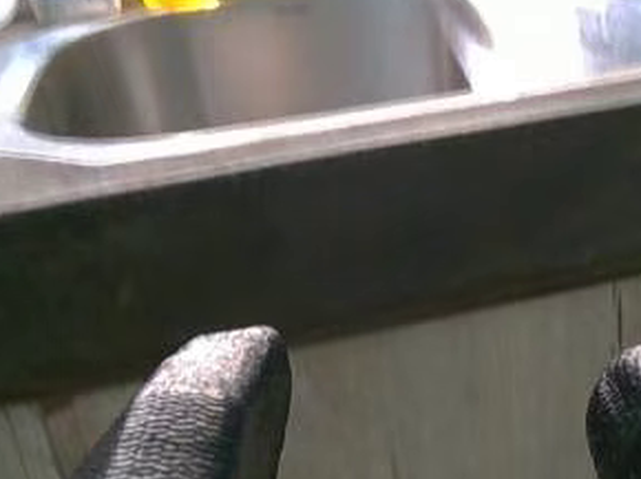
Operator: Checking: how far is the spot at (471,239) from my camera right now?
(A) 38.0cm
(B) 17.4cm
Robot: A
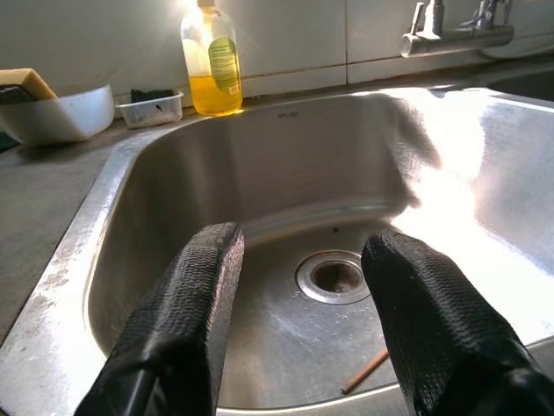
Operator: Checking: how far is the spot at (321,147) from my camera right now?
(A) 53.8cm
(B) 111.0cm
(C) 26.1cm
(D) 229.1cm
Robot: A
